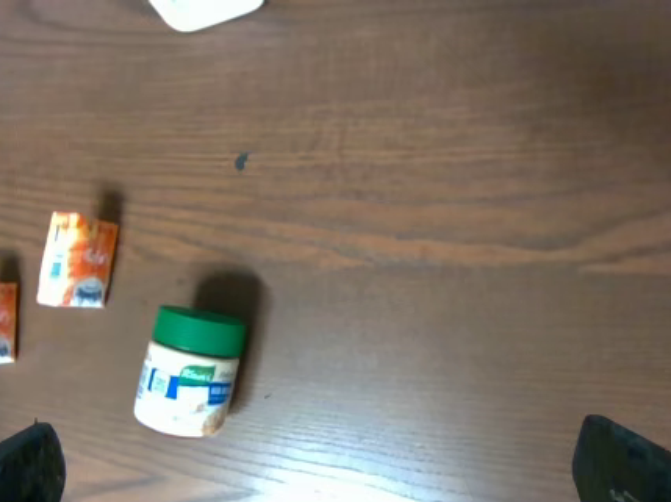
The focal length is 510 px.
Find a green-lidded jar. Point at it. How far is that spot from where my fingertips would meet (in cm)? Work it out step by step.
Where the fingertips would meet: at (308, 465), depth ≈ 9.5 cm
Green-lidded jar: at (197, 341), depth ≈ 34.9 cm
Ahead = object depth - fingertip depth = 34.9 - 9.5 = 25.4 cm
Right of the fingertips ≈ -7.6 cm
Down from the fingertips ≈ 0.8 cm
Straight-line distance = √(ahead² + right² + down²) = √(25.4² + (-7.6)² + 0.8²) = 26.5 cm
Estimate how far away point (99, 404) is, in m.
0.440
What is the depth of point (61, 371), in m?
0.453
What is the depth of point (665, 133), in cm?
33.3
